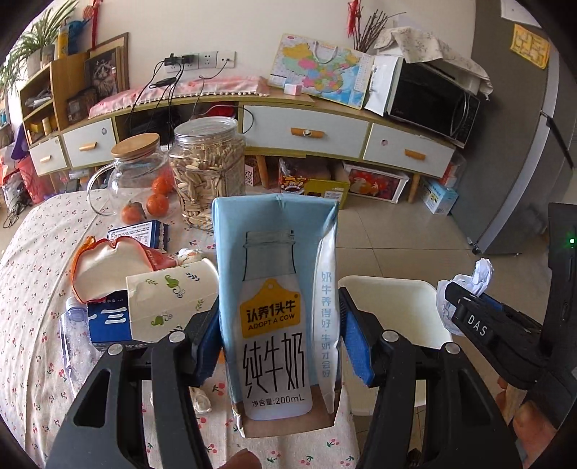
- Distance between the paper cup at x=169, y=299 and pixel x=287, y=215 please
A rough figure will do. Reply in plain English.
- My estimate is 12cm.
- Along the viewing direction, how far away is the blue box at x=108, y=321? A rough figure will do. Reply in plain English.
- Roughly 14cm.
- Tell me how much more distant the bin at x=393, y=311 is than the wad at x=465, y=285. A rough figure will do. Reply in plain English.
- Roughly 24cm.
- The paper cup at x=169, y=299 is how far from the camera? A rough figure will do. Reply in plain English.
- Looks like 14cm.
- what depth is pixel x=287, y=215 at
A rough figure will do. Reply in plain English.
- Estimated at 9cm.
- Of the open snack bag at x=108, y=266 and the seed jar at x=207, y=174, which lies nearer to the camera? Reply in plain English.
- The open snack bag, by the look of it.
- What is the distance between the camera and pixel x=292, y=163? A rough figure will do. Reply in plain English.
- That's 91cm.
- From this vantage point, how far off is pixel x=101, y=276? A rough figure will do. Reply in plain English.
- It's 15cm away.
